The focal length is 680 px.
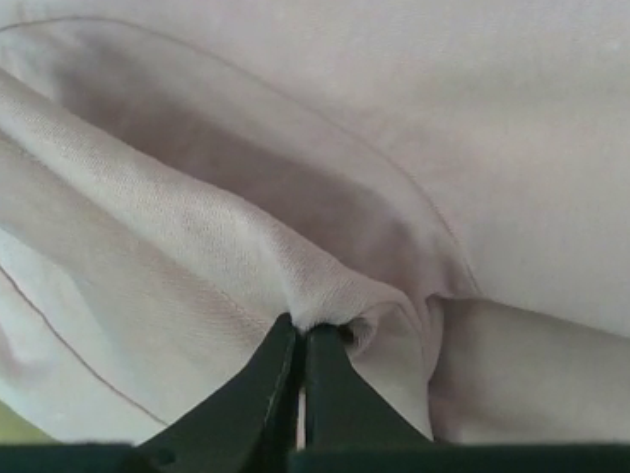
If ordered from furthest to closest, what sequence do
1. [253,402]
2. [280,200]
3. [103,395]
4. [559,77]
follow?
[103,395] > [280,200] > [559,77] > [253,402]

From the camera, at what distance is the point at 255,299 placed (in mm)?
163

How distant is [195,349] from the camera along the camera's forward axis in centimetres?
18.8

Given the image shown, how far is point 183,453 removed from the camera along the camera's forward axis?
0.076 meters

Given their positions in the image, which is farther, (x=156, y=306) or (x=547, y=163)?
(x=156, y=306)

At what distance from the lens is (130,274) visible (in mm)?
187

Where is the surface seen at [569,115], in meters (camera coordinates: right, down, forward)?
(0.058, -0.027, 0.151)

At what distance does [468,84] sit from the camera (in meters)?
0.164

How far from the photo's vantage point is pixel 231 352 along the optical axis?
0.179 metres

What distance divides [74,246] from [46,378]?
0.363 ft

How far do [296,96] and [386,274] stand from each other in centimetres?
5.9

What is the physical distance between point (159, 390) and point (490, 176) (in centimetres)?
12.4

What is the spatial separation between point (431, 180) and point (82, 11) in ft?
0.506

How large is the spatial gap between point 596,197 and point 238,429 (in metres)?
0.102

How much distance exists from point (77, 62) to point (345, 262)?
0.138m

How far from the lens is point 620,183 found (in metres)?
0.146

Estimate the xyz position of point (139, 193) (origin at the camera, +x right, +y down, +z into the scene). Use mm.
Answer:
(-43, -11, 168)

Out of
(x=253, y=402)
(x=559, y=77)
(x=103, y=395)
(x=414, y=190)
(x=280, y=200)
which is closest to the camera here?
(x=253, y=402)

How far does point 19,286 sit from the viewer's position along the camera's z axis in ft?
0.905

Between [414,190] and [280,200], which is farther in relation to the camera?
[280,200]

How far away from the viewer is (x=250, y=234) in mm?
156

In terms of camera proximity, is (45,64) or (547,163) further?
(45,64)

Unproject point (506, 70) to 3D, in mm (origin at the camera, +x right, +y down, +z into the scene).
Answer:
(45, -39, 159)
